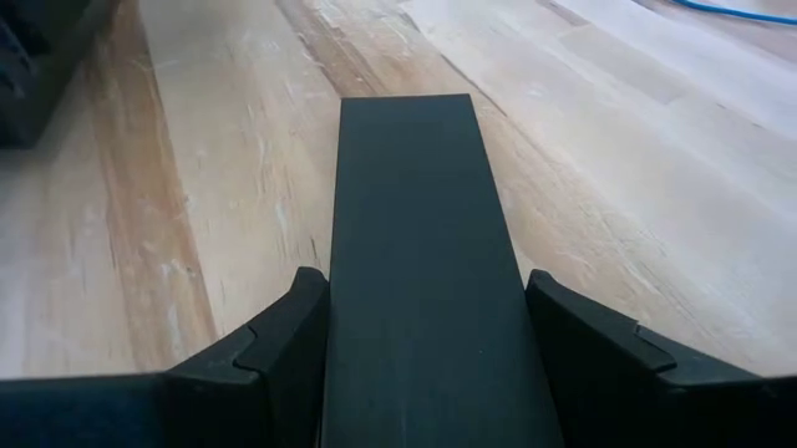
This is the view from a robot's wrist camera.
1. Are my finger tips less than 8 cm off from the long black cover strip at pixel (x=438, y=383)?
Yes.
